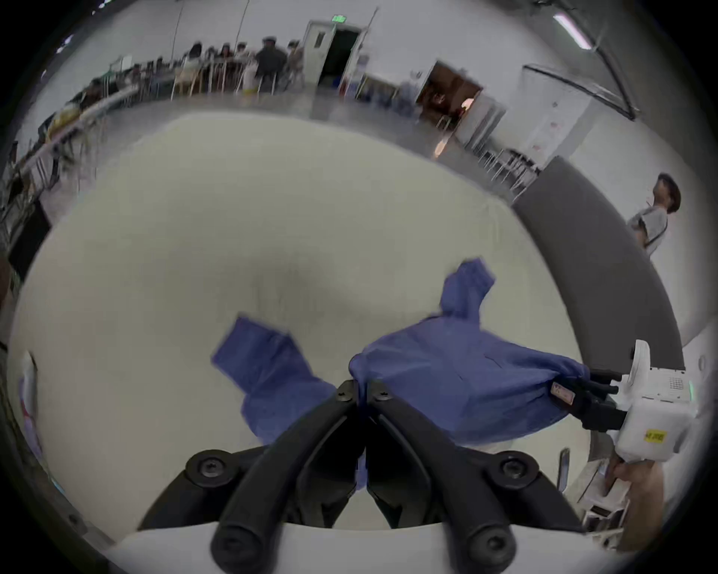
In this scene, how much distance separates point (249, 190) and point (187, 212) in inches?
5.66

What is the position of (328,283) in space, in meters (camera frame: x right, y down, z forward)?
(-0.050, -0.008, 0.339)

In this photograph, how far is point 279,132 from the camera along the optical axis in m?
0.598

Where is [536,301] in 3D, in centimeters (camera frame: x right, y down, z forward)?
(61.6, 4.9, 57.2)

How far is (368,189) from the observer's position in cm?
53.6

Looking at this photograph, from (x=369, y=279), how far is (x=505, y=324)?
1.194 ft

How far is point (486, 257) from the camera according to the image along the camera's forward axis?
1.867 ft

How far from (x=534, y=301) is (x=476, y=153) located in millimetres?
6314

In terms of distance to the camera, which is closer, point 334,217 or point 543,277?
point 334,217

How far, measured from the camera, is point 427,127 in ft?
14.133

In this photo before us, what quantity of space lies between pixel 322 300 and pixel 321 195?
27.1 cm

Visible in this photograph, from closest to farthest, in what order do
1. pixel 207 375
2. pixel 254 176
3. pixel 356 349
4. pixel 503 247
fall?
pixel 207 375 < pixel 356 349 < pixel 254 176 < pixel 503 247

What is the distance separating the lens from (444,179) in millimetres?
809

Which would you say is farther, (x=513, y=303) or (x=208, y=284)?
(x=513, y=303)

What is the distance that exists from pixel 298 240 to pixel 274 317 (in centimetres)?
15.3

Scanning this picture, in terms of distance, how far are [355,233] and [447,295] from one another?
0.225m

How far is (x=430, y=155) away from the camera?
2736mm

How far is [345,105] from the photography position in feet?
10.318

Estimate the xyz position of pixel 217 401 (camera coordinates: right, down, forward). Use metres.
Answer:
(-0.171, 0.137, 0.196)

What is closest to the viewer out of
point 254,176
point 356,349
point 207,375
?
point 207,375

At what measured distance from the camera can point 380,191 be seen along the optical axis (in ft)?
1.797

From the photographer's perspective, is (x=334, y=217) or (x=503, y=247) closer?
(x=334, y=217)

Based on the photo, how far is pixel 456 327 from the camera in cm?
32.3
